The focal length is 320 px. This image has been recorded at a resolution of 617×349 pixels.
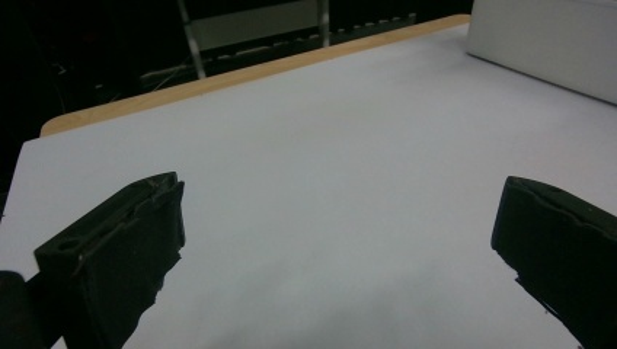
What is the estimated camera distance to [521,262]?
8.2 cm

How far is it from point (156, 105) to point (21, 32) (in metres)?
1.018

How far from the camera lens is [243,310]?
0.188 metres

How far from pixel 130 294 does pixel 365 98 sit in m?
0.348

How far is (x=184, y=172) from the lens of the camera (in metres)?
0.288

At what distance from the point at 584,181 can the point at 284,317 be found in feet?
0.859

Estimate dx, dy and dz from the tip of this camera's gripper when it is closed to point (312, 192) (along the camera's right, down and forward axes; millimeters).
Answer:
(-7, 8, 148)

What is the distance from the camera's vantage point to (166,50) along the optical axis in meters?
1.946

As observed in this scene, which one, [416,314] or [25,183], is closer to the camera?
[416,314]

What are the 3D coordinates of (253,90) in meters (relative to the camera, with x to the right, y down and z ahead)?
(-0.069, -0.108, 0.408)

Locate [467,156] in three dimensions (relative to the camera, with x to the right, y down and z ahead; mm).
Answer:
(146, -16, 286)

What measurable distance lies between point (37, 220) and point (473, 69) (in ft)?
1.664

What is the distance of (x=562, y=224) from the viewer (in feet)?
0.228

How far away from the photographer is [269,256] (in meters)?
0.215

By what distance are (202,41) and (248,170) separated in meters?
1.543

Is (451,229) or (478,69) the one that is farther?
(478,69)

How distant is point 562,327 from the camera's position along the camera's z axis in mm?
172

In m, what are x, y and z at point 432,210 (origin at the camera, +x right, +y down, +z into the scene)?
(0.096, 0.027, 0.240)

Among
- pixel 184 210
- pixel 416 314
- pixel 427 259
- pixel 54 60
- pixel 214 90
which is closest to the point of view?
pixel 416 314

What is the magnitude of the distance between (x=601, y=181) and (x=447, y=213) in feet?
0.447

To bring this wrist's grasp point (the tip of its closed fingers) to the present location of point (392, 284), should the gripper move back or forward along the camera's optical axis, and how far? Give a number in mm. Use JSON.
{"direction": "forward", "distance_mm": 83}

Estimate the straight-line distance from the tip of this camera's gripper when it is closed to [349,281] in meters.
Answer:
0.107

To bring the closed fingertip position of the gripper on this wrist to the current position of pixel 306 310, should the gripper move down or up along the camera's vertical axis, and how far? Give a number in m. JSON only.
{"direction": "down", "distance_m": 0.074}

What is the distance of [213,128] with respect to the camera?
344mm

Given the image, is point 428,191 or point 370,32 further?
point 370,32

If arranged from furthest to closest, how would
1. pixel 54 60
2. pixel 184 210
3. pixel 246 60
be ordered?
pixel 246 60, pixel 54 60, pixel 184 210

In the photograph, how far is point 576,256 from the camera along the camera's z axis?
0.220ft
